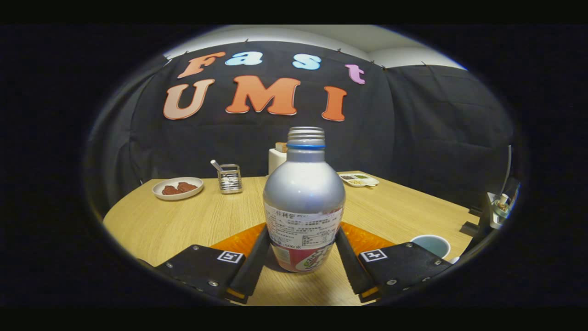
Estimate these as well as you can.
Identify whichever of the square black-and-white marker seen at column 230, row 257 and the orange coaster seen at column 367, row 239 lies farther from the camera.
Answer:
the orange coaster
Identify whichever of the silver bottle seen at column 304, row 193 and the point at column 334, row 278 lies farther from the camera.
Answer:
the point at column 334, row 278
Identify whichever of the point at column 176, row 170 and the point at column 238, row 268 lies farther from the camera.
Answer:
the point at column 176, row 170
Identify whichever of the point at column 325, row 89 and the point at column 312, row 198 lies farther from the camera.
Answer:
the point at column 325, row 89
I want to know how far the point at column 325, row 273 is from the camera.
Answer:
150 millimetres
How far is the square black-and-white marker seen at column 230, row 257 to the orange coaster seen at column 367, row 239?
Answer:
97 millimetres
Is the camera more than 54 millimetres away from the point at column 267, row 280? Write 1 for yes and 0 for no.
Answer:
1
